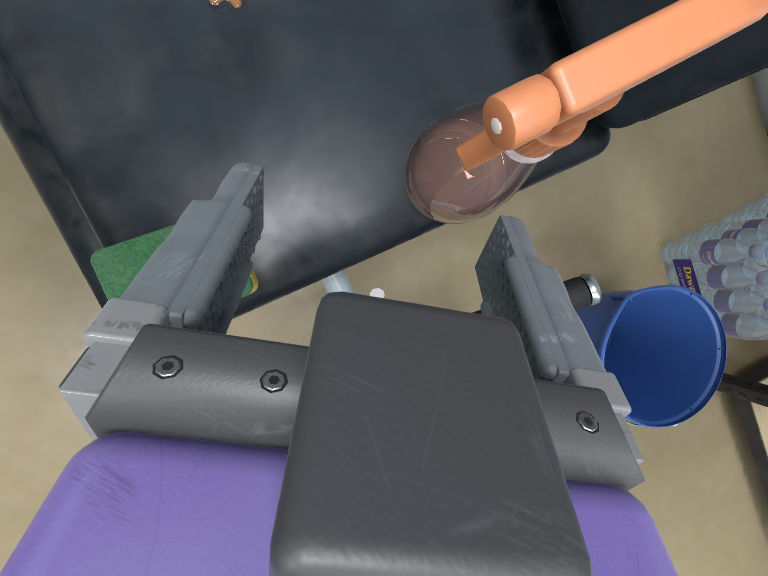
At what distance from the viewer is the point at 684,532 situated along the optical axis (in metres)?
1.102

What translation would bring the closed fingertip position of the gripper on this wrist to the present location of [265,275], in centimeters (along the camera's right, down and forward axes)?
(-9.5, 1.7, 15.9)

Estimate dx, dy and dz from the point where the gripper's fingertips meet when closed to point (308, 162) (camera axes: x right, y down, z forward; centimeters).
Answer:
(-6.0, -7.5, 15.8)

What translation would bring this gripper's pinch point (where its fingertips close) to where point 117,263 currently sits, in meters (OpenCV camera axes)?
(-0.184, 0.010, 0.111)

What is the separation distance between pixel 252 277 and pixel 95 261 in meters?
0.103

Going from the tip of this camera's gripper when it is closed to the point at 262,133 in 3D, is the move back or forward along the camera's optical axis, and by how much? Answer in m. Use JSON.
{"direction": "forward", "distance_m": 0.151}

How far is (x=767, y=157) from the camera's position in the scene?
1.057 m

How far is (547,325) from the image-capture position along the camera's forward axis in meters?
0.110

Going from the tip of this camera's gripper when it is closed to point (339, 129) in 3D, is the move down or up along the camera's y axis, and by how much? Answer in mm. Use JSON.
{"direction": "up", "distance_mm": 103}

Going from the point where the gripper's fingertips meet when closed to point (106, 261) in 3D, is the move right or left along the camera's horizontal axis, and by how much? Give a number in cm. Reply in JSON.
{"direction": "left", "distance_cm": 19.0}

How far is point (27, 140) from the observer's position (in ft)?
1.715

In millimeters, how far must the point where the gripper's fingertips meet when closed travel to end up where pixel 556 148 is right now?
99

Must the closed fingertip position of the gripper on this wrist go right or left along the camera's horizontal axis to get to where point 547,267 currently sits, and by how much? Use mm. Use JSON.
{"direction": "right", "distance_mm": 57}

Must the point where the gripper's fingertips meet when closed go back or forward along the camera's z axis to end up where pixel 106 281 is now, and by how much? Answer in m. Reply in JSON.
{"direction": "forward", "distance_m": 0.111}

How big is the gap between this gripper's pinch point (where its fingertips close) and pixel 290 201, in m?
0.180

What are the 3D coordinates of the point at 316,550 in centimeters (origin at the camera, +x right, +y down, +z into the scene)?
(-0.6, 2.3, 3.3)

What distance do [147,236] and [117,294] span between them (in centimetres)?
4.6

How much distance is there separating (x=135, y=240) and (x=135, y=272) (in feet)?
0.073

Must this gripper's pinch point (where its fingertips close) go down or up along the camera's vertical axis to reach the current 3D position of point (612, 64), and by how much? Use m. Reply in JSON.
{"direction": "up", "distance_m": 0.038}

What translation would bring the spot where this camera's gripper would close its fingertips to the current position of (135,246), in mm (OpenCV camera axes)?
(-172, -2, 112)
